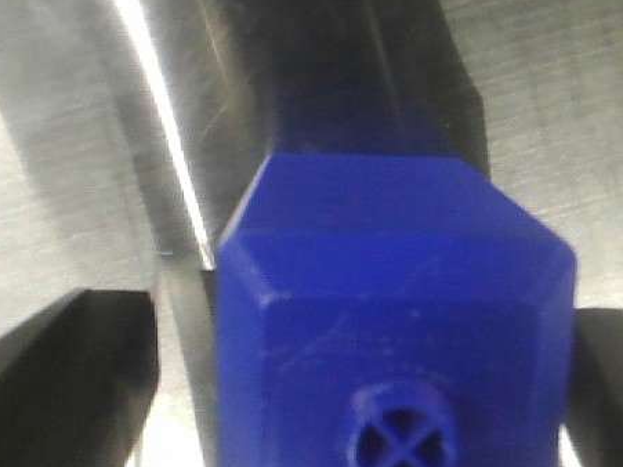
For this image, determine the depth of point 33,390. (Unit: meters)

0.088 m, roughly.

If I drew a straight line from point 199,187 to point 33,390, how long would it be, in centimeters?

roughly 6.6 cm

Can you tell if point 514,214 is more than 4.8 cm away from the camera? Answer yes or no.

yes

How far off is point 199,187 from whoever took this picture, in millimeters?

It's 147 mm away.

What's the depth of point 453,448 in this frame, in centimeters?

Roughly 7.5 cm.

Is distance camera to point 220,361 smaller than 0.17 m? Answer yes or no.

yes

